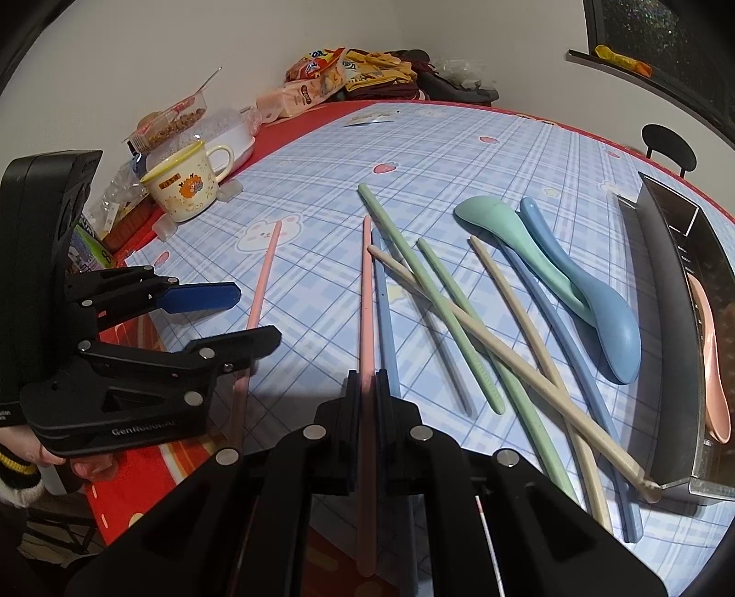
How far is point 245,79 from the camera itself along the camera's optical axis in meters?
0.543

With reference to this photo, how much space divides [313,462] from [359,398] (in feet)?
0.121

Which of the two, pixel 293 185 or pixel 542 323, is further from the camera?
pixel 293 185

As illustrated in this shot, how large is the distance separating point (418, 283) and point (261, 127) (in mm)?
710

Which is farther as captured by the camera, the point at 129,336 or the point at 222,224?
the point at 222,224

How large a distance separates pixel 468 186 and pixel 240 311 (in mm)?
217

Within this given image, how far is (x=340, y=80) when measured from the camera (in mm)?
650

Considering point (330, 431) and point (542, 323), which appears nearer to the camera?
point (330, 431)

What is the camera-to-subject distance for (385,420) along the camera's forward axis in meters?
0.088

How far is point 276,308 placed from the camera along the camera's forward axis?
0.582 ft

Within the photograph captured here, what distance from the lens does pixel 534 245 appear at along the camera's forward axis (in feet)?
0.515

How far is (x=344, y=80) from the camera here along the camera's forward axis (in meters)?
0.661

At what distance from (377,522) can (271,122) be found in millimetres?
807

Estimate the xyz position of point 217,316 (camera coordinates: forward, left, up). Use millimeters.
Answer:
(184, 107, -8)

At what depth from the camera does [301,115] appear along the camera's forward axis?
58.9 centimetres

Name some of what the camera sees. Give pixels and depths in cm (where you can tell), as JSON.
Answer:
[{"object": "blue spoon", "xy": [592, 307], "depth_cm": 11.6}, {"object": "pink spoon", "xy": [714, 367]}, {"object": "metal tray", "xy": [662, 294]}, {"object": "green spoon", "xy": [500, 225], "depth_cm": 16.7}]

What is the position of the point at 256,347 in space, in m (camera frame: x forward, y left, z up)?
(0.142, 0.058, -0.023)

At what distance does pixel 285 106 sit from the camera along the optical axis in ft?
1.897
